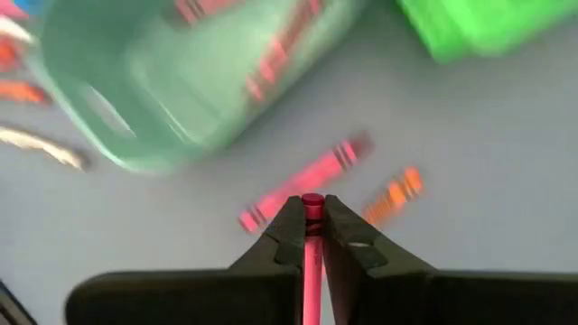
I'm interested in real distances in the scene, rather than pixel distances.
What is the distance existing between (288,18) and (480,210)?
6.09 inches

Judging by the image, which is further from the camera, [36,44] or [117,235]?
[117,235]

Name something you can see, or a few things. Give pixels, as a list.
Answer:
- pink-red crayon (311, 236)
- pink crayon (298, 189)

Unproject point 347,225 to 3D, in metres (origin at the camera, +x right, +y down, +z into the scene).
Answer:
(0.016, 0.017, 0.079)

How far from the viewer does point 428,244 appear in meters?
0.17

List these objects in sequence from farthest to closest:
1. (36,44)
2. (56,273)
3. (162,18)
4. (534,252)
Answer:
(56,273) → (162,18) → (534,252) → (36,44)

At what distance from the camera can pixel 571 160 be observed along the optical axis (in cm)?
15.4

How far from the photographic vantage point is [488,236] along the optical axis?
0.16 m

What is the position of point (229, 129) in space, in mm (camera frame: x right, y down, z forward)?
(-35, -20, 181)

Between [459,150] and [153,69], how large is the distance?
19.0 cm

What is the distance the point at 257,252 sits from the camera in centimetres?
6.5

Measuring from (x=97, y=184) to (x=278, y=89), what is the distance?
5.41 inches

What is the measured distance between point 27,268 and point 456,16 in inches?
11.66

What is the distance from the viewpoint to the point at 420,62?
165 mm

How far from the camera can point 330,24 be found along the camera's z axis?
168 mm

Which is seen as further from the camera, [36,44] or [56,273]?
[56,273]

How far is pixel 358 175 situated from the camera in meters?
0.17

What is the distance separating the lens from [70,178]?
200 millimetres
